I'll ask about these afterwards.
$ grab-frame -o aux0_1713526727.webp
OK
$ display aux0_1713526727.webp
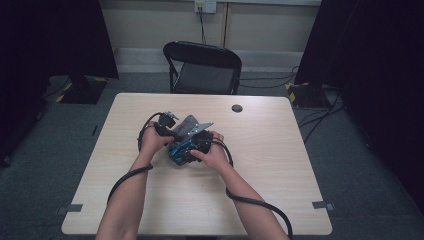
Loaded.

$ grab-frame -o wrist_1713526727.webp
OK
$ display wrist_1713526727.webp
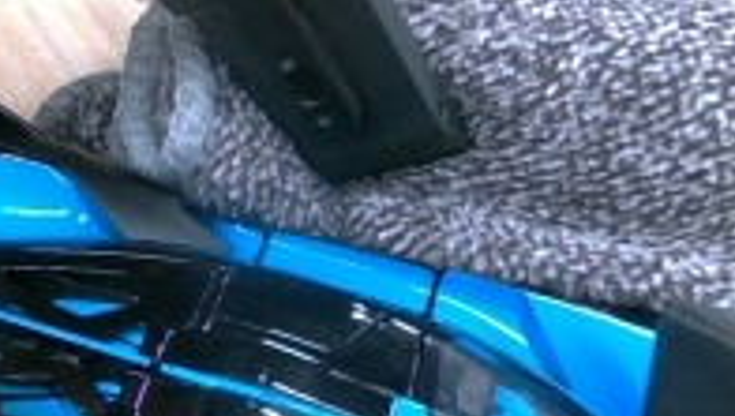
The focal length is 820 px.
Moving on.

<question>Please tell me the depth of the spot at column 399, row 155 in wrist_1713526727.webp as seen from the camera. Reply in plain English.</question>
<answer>Somewhere near 4.7 in.</answer>
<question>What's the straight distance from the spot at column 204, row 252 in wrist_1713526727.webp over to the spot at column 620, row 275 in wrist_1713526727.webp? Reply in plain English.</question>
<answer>About 2.1 in apart.</answer>
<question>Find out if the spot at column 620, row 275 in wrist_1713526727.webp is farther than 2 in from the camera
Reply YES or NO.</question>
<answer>YES</answer>
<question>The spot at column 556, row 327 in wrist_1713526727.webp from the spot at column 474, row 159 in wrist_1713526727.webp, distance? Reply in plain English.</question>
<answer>Somewhere around 1.1 in.</answer>
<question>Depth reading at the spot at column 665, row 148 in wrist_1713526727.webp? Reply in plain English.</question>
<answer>Looks like 4.6 in.</answer>
